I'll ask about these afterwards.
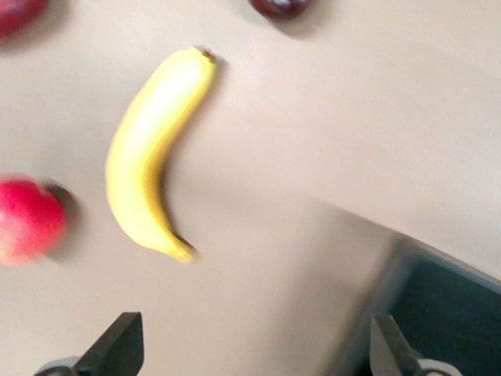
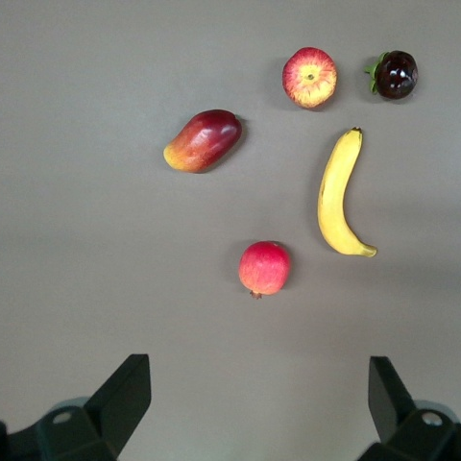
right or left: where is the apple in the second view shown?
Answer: right
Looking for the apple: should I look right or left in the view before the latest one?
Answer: left
